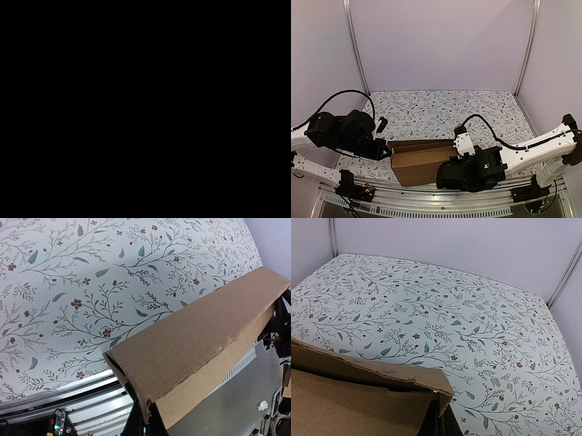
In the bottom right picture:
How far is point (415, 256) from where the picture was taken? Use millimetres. 661mm
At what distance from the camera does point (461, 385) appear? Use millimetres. 304mm
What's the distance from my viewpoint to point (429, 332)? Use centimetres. 39.0cm
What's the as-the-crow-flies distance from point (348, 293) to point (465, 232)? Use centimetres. 50.5cm
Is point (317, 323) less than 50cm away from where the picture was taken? yes
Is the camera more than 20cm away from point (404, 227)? yes
